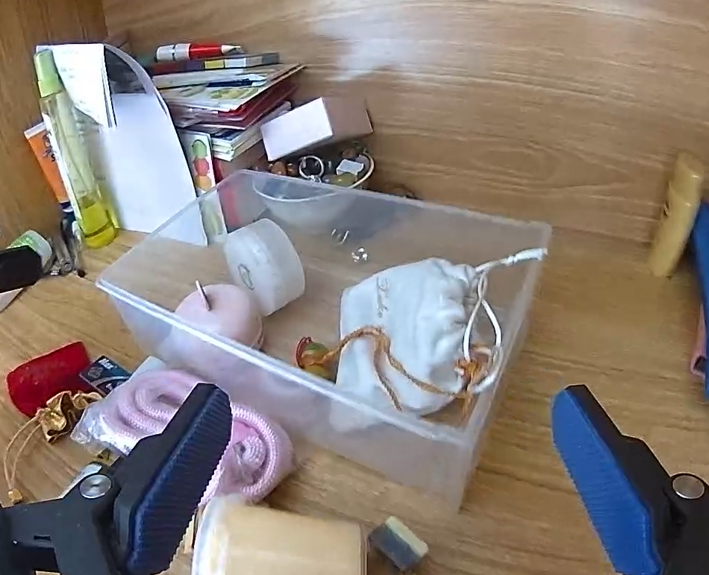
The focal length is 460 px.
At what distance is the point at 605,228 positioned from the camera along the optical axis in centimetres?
37.6

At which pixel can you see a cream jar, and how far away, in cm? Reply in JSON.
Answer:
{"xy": [281, 570], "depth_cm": 15.1}

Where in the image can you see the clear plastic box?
(412, 447)

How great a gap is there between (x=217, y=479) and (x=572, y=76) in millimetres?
371

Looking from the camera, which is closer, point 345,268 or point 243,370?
point 243,370

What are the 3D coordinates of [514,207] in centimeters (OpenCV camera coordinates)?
(14.8, -7.4, 40.5)

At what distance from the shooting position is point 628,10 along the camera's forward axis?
0.26 m

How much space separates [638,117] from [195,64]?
0.41 metres

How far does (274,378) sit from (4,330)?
342 millimetres

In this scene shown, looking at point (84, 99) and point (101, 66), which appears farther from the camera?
point (84, 99)

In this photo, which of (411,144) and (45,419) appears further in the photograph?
(411,144)

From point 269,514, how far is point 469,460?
0.09 m

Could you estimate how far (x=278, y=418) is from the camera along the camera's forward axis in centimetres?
25.9

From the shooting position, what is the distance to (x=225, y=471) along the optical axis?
0.21 meters

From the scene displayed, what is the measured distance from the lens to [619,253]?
1.188ft

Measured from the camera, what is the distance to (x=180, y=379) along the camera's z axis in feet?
0.90

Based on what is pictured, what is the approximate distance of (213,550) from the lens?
0.15 meters

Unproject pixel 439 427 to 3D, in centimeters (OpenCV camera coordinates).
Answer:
(3.3, 5.6, 17.6)

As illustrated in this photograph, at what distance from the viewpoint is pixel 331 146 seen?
1.319 feet
